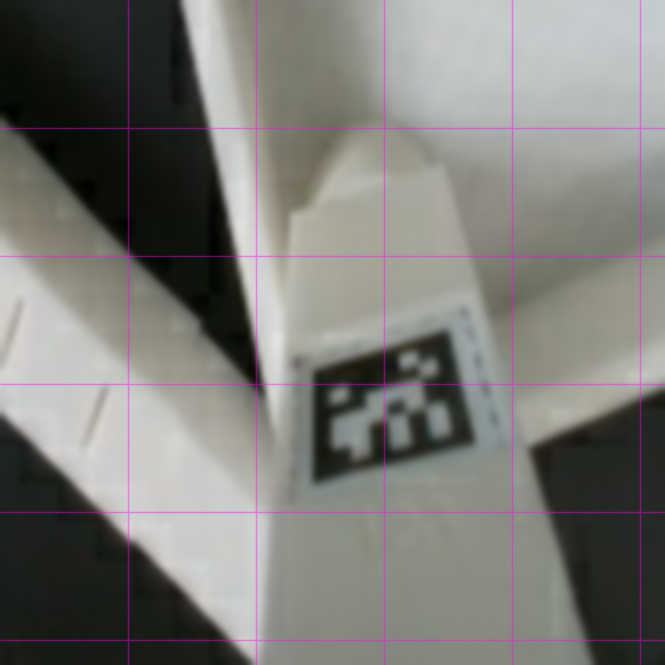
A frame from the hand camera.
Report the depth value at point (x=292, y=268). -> ~130 millimeters
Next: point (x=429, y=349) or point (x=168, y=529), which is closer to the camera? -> Point (x=429, y=349)
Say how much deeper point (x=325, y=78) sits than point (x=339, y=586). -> ~89 millimeters
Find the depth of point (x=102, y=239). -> ~172 millimeters
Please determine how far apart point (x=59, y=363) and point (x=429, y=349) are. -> ~89 millimeters
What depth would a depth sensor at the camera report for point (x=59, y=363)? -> ~157 millimeters
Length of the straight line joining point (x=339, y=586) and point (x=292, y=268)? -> ~55 millimeters
